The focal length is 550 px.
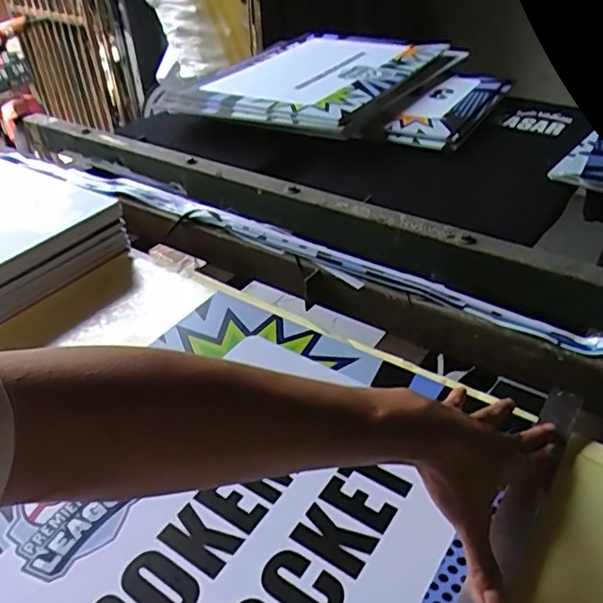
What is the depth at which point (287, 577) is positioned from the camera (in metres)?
0.406

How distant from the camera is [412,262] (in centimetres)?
76.2

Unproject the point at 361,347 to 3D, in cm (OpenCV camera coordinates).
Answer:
(6.7, 5.1, 61.7)

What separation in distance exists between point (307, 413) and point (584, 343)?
0.346 m

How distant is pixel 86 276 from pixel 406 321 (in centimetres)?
43.0

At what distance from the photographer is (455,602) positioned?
387 millimetres

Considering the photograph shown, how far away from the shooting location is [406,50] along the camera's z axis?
135.2cm

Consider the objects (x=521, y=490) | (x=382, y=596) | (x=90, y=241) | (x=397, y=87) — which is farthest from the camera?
(x=397, y=87)

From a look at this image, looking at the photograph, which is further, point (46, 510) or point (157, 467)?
point (46, 510)

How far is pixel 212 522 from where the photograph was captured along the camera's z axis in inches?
17.44

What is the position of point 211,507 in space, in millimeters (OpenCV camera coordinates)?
(-74, 170, 456)

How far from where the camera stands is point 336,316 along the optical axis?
26.49 inches

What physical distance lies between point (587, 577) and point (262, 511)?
0.244 m

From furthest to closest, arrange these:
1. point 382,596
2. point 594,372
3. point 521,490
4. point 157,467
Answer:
point 594,372 > point 521,490 > point 382,596 > point 157,467

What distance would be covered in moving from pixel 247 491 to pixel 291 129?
73.6 cm

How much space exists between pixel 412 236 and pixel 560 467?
360 mm

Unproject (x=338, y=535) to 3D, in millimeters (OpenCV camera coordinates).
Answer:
(29, 182, 432)

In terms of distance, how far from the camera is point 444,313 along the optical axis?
599mm

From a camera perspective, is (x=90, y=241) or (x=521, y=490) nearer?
(x=521, y=490)

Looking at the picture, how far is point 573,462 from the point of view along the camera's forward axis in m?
0.474

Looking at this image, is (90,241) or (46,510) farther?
(90,241)

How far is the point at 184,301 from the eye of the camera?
2.233 feet

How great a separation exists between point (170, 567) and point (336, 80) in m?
1.054
